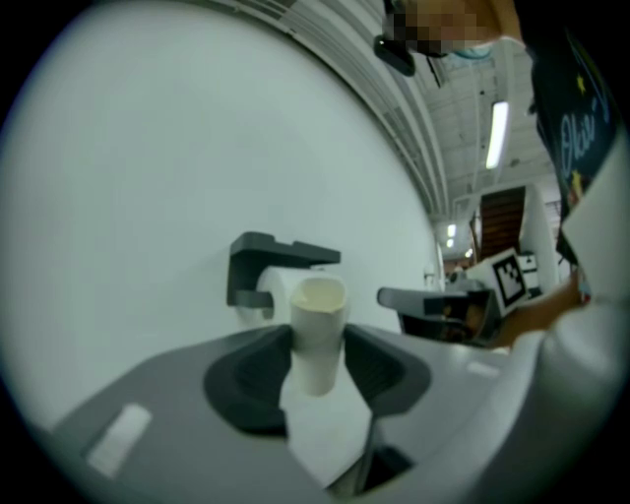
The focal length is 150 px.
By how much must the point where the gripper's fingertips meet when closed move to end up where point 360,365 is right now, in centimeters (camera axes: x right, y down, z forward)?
(1.8, 1.4, -3.6)

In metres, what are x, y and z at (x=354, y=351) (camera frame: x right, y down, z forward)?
(0.023, 0.062, 0.081)

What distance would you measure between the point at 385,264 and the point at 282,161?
562mm

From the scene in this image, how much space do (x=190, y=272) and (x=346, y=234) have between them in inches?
15.18

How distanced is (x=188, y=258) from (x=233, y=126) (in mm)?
282

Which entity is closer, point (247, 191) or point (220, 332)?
point (220, 332)

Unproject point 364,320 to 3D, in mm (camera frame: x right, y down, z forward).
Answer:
(156, 227, 451)

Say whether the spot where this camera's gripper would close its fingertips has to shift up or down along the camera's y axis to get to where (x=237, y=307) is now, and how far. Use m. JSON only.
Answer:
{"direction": "down", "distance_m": 0.039}

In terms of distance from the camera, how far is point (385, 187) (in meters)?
0.818

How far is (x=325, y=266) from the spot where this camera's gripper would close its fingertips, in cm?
24.6

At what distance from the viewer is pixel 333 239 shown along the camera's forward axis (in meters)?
0.394

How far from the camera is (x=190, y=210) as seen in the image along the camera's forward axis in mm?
183

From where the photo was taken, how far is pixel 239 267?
0.731 feet

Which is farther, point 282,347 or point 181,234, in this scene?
point 181,234

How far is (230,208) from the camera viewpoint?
22.8 centimetres

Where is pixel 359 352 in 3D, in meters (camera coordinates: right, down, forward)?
(0.025, 0.060, 0.076)

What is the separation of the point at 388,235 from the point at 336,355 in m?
0.717

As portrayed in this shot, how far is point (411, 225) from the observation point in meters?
1.222

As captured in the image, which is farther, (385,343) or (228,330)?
(228,330)

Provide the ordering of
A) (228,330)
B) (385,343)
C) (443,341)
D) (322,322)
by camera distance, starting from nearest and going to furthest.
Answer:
(385,343), (322,322), (443,341), (228,330)

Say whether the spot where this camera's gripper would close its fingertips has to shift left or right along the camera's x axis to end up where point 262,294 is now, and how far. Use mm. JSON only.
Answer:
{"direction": "left", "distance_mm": 76}

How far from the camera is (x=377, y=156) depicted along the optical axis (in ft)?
2.757

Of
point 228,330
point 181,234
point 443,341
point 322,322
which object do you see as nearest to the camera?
point 322,322

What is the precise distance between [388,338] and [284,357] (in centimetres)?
6.6

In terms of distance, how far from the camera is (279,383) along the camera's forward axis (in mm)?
73

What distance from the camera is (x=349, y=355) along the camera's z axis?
8.6 centimetres

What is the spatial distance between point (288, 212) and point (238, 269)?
157mm
